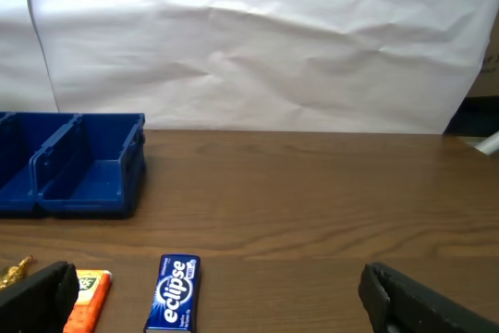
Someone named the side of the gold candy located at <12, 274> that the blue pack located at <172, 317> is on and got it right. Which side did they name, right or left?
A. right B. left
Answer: A
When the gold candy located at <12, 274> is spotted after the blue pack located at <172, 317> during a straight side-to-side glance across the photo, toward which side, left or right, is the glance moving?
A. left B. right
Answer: A
